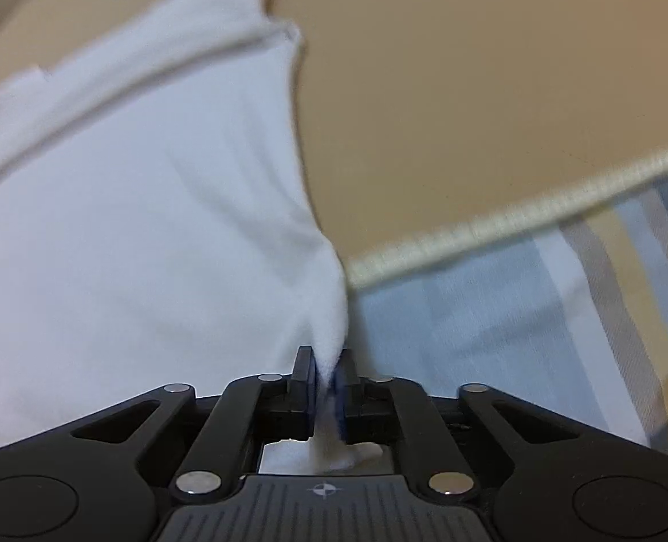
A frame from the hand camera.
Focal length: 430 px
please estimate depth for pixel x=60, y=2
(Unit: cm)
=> 76.4 centimeters
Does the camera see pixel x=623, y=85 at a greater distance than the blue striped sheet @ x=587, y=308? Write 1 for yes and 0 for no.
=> 1
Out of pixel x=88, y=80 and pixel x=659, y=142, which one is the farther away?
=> pixel x=88, y=80
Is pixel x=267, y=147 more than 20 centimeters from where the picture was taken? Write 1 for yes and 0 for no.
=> 1
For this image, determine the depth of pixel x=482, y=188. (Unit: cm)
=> 21.7 centimeters
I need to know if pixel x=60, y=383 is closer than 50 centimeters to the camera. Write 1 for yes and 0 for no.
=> 1
